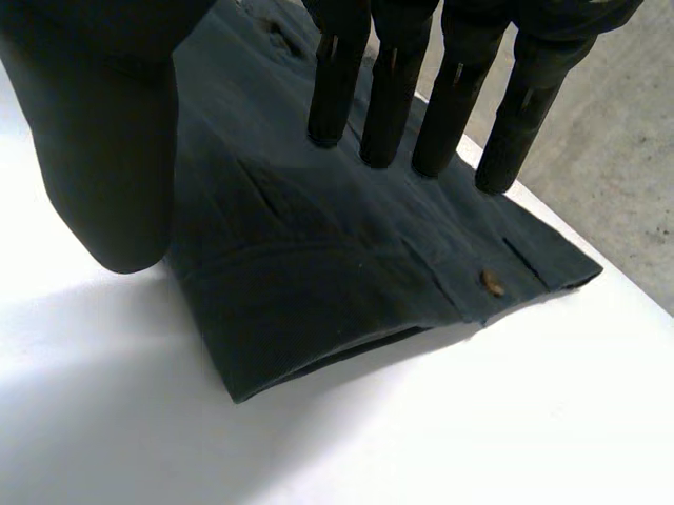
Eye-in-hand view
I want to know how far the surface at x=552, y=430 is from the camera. about 20.8 cm
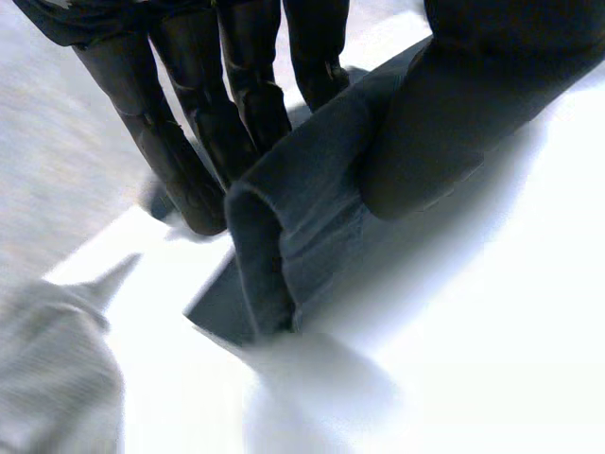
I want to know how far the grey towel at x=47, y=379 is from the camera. about 25.8 cm
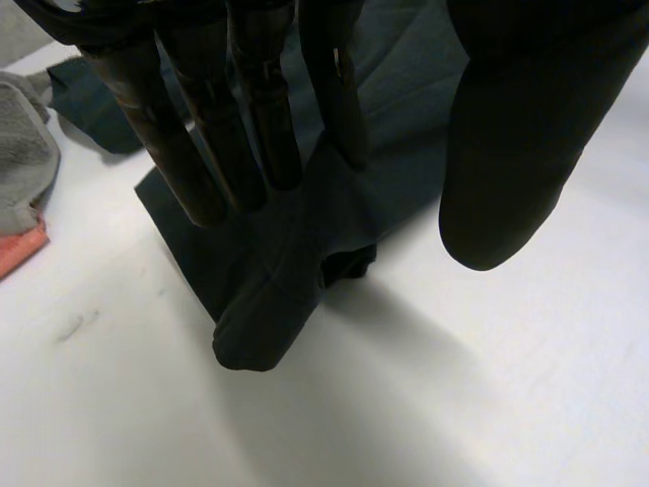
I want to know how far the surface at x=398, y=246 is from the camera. about 19.4 cm
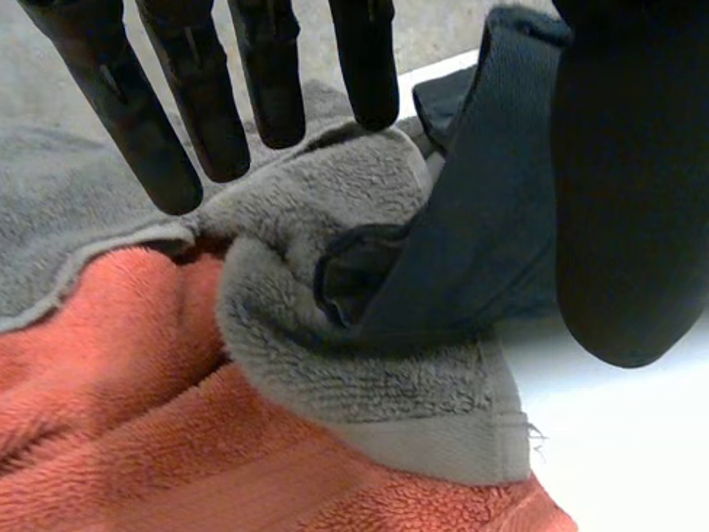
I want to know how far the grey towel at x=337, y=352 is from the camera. about 17.1 cm
